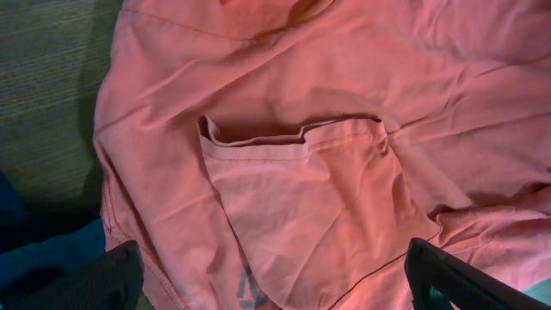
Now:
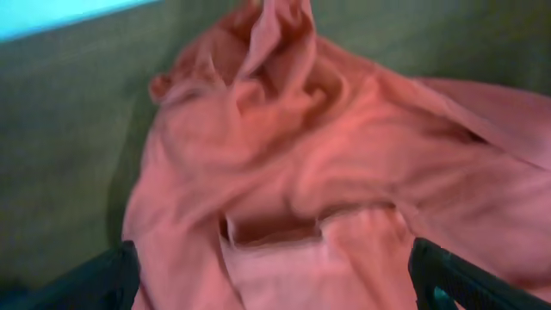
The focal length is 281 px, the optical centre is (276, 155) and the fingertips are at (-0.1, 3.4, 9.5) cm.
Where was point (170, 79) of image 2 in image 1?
out of view
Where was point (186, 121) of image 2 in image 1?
[159, 3]
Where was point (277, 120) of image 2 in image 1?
[261, 14]
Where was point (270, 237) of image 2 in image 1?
[252, 140]
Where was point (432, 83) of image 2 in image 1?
out of view
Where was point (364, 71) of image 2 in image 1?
out of view
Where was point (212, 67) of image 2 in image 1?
out of view
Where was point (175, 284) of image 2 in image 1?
[153, 181]
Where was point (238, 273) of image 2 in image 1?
[217, 171]
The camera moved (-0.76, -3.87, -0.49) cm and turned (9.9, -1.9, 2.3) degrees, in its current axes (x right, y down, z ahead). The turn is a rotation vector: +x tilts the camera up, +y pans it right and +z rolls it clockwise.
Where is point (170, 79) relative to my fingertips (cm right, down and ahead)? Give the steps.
Same point in image 1: out of view, so can't triangulate
Depth by eye: about 21.3 cm
Right of the camera: about -8.2 cm
Down from the camera: about -5.8 cm
Offset = (right, down, depth) - fingertips = (-8.2, -5.8, 21.3) - (-0.1, 3.4, 9.5) = (-8.1, -9.2, 11.8) cm
Between the fingers? no
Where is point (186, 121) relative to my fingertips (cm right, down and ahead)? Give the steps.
Same point in image 1: (159, 3)
Lens distortion: small
Without the rotation = (159, 3) rotated by (-9.9, 1.9, -2.3) degrees = (173, 66)
Shift in y = 66 - 121 = -55 px
Pixels from centre = 66 - 155 = -89 px
Depth = (focal length * move down - pixels from centre * move ahead) / shift = (281 * (-3.87) - (-89) * (-0.49)) / (-55) = (-1087.47 - 43.61) / (-55) = -1131.08 / (-55) = 20.6 cm
Right of the camera = (x - centre x) * depth / focal length = (186 - 276) * 20.6 / 281 = -6.6 cm
Down from the camera = (y - centre y) * depth / focal length = (121 - 155) * 20.6 / 281 = -2.5 cm
Offset = (right, down, depth) - fingertips = (-6.6, -2.5, 20.6) - (-0.1, 3.4, 9.5) = (-6.5, -5.9, 11.1) cm
Between the fingers? no
